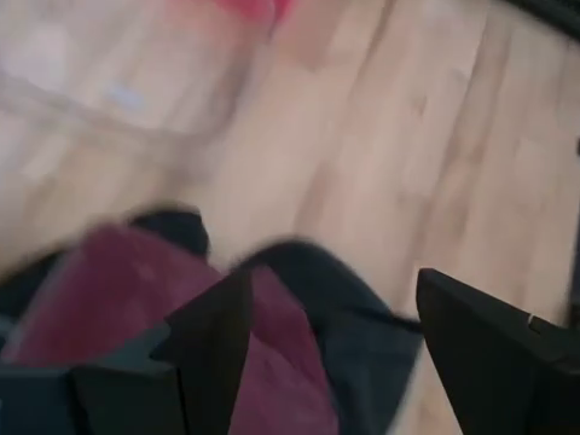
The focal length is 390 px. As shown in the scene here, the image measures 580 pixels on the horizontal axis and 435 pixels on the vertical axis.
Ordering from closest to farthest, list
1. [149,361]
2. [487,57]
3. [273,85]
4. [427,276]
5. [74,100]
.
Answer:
[149,361], [427,276], [74,100], [273,85], [487,57]

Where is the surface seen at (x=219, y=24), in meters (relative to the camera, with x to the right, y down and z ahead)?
(-0.082, -0.223, 0.456)

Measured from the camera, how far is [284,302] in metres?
0.325

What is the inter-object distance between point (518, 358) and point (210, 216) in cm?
35.4

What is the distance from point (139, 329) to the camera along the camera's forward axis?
0.773 feet

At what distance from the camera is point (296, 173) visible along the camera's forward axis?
428mm

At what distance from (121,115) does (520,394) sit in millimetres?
421

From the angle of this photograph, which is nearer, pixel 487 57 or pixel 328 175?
pixel 328 175

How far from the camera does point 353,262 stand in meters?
0.415

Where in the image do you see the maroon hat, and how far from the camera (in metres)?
[119,303], 0.232 metres

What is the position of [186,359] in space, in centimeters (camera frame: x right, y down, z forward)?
(-1.6, 2.2, 6.1)

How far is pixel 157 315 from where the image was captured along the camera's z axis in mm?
246

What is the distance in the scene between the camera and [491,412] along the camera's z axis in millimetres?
71

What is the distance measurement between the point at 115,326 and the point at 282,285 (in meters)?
0.175

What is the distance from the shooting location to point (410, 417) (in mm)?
385

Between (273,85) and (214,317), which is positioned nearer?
(214,317)

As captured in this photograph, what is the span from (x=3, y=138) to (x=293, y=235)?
0.290 metres

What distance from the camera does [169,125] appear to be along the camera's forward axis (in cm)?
41.1
